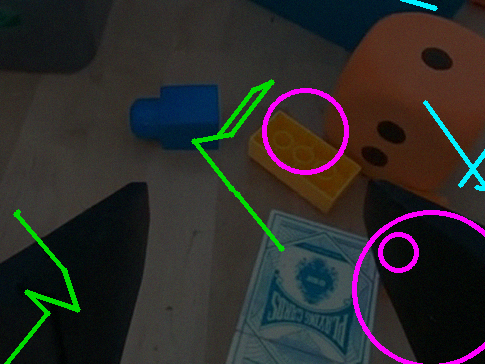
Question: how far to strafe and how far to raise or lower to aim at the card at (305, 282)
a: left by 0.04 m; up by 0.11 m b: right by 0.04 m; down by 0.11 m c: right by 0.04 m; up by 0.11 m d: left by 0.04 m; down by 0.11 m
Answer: b

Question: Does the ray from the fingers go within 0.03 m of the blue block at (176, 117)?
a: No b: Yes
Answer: a

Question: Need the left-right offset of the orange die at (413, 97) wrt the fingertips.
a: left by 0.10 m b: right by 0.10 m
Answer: b

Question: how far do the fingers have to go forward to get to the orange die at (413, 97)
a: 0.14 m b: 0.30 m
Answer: a

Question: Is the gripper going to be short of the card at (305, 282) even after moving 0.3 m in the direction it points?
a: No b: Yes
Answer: a

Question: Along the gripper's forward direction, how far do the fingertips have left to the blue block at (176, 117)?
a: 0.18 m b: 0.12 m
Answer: a

